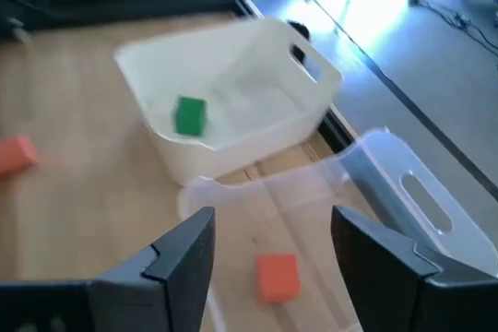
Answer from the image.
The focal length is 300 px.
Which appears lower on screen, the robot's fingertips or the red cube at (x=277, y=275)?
The red cube at (x=277, y=275) is lower in the photo.
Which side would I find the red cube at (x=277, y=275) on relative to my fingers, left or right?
Relative to the gripper, the red cube at (x=277, y=275) is on the right.
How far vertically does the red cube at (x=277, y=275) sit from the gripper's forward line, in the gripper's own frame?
In the eye-in-hand camera, the up/down gap between the gripper's aim and the red cube at (x=277, y=275) is 10.3 cm down.
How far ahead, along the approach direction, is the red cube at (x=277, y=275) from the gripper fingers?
The forward offset of the red cube at (x=277, y=275) from the gripper's fingertips along the tool axis is 9.0 cm.
